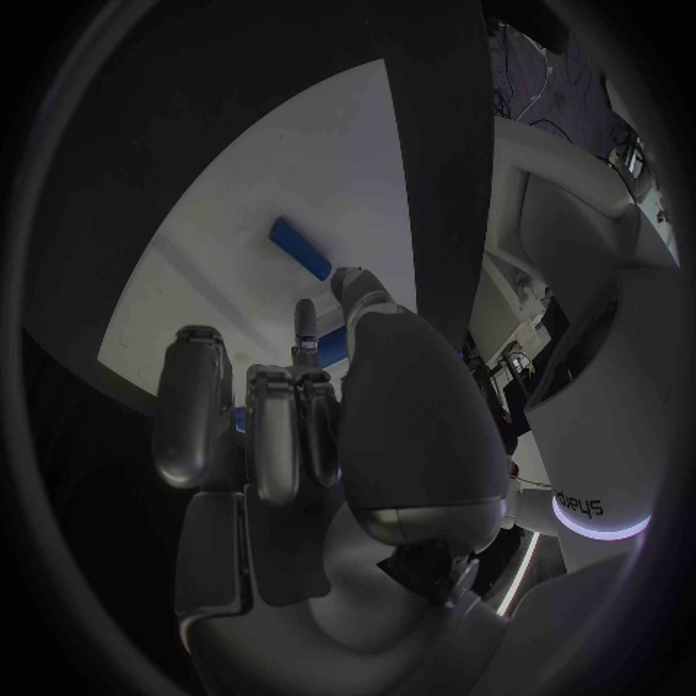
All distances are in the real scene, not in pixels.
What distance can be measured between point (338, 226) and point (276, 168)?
0.057 meters

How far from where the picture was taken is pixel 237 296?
15.0 cm

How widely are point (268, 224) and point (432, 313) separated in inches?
8.55

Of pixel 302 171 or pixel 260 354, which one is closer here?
pixel 302 171

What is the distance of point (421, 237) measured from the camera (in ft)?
0.528

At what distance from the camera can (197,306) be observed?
14.0 centimetres

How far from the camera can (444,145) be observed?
10.6 centimetres

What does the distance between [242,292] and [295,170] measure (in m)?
0.089

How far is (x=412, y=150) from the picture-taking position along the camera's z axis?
107mm

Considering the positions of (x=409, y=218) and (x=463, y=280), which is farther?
(x=463, y=280)

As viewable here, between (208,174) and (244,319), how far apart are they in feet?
0.349

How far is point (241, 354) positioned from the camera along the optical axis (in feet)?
0.646

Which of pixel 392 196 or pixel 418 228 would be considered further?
pixel 418 228

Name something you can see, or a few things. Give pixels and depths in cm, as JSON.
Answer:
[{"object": "blue bar", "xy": [297, 247], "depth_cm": 12.4}]

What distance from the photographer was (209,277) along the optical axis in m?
0.130

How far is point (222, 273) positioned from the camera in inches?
5.20

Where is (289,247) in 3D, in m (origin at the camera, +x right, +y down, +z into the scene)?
(-0.036, -0.053, 0.121)

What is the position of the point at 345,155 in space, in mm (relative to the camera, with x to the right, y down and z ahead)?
(2, -99, 104)
